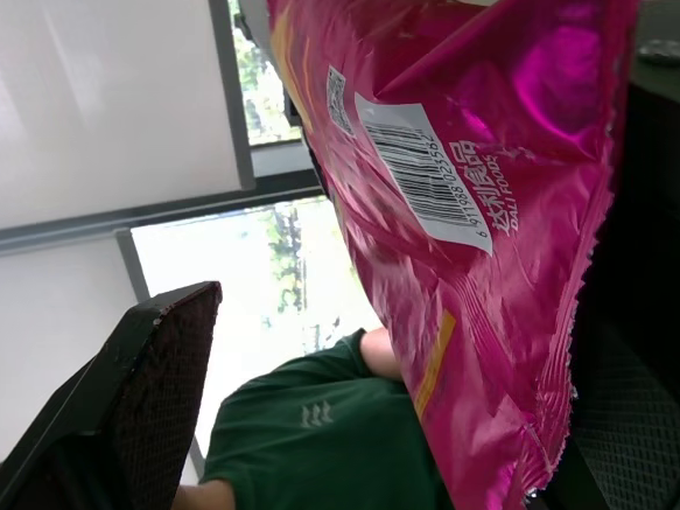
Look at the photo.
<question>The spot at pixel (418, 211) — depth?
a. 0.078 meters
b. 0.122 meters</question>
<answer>a</answer>
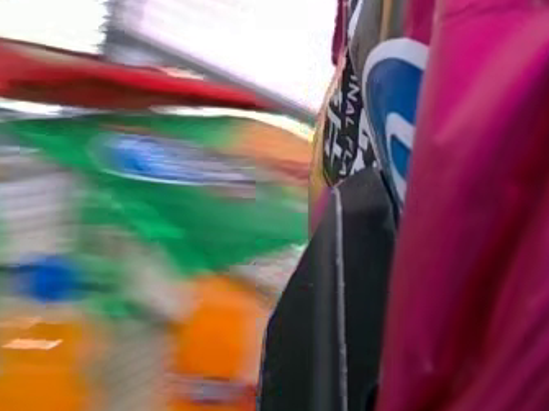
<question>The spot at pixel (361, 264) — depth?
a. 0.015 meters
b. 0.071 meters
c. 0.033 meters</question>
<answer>b</answer>
